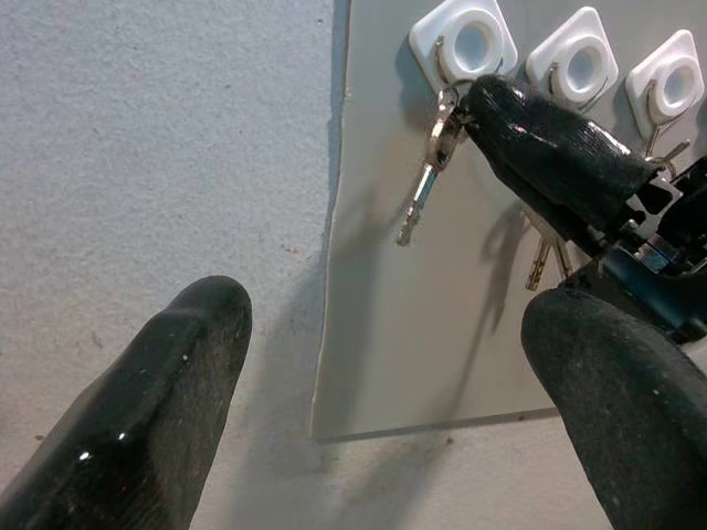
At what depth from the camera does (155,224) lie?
0.182 metres

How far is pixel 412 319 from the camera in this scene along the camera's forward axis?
0.239 meters

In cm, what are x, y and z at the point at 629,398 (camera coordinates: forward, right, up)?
(6.8, 4.1, -2.0)

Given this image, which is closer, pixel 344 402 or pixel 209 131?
pixel 209 131

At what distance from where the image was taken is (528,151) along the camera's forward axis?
14.6cm

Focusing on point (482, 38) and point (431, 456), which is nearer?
point (482, 38)

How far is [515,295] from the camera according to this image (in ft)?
0.837

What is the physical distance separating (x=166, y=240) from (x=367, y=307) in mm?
99

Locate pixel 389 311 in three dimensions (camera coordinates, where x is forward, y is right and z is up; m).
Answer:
(0.232, 0.016, -0.022)

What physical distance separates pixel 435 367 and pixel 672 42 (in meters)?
0.206

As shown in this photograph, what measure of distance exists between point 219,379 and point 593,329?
67mm

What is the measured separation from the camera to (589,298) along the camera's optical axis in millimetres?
88

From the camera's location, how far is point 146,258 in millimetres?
186

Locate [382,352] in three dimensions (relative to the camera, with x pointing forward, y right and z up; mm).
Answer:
(241, 13, -45)

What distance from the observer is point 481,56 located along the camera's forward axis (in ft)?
0.625

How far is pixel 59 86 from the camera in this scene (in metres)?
0.154

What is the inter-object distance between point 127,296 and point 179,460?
14.5 cm

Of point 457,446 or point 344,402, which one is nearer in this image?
point 344,402

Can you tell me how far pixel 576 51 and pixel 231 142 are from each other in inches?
6.31

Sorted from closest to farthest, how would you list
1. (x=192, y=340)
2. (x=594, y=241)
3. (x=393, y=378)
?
(x=192, y=340) < (x=594, y=241) < (x=393, y=378)

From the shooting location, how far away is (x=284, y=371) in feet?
0.746

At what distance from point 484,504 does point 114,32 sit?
350mm

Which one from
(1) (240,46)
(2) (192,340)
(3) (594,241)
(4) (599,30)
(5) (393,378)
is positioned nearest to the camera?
(2) (192,340)
